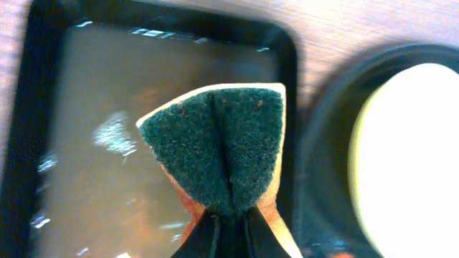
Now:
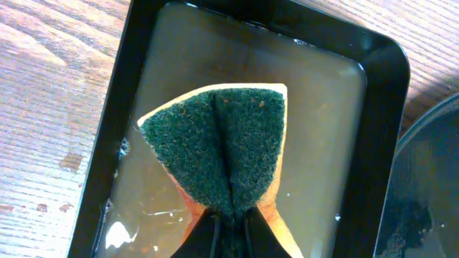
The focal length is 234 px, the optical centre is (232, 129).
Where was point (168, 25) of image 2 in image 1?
[81, 42]
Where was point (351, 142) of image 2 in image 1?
hidden
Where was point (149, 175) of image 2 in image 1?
[80, 181]
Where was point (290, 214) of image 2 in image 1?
hidden
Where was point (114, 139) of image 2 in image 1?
[30, 152]
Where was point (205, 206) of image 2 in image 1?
on the gripper
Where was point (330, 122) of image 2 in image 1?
hidden
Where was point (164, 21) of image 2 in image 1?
[77, 39]
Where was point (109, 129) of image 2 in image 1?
[22, 140]
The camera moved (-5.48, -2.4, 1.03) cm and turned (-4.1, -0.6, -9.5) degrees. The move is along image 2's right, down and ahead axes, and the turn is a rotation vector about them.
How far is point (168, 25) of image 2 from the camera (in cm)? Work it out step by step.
In image 1: (81, 42)
Lens distortion: small
Corrected for the turn = (81, 42) rotated by (4.1, 0.6, 9.5) degrees = (98, -1)
Shift in x = 98 - 168 = -70 px
Pixels from centre = 98 - 232 = -134 px
Depth = (focal length * move right - pixels from centre * move ahead) / shift = (234 * (-5.48) - (-134) * 1.03) / (-70) = (-1282.32 - (-138.02)) / (-70) = -1144.3 / (-70) = 16.3 cm
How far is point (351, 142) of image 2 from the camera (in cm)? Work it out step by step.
In image 1: hidden, so can't triangulate
Depth by eye: about 19.1 cm
